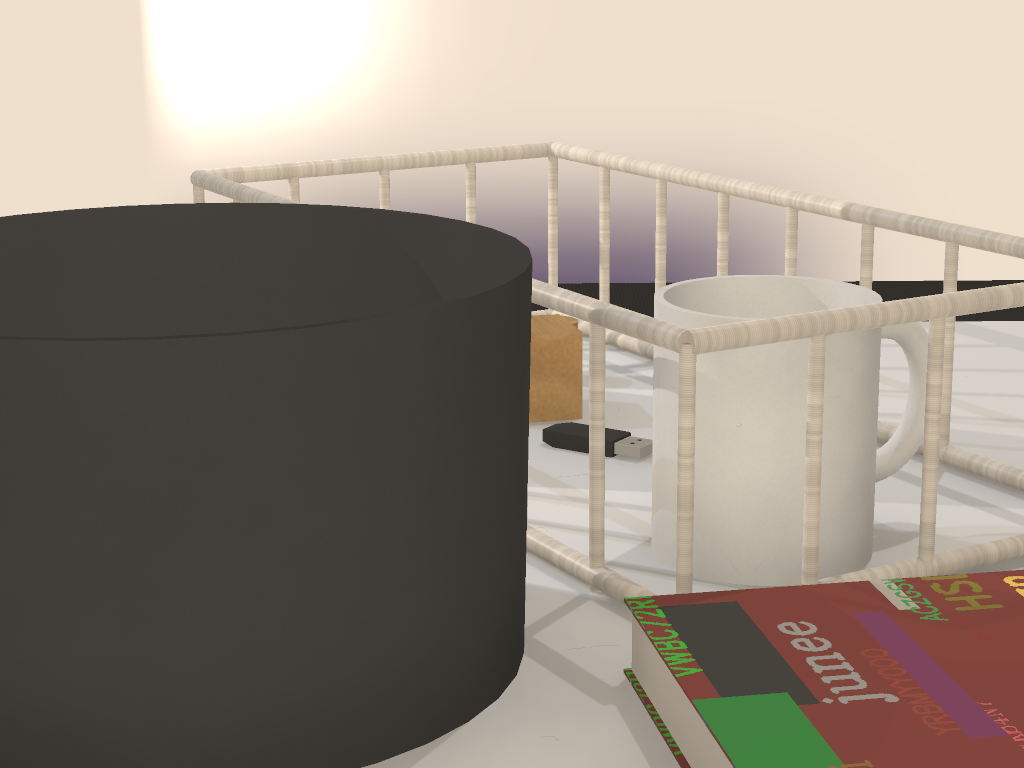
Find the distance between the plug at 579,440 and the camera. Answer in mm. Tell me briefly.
It's about 758 millimeters away.
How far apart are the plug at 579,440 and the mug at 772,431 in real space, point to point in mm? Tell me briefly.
Straight line: 167 millimeters.
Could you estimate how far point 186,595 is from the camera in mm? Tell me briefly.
458 millimeters from the camera.
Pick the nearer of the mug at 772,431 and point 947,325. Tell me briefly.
It looks like the mug at 772,431 is nearer.
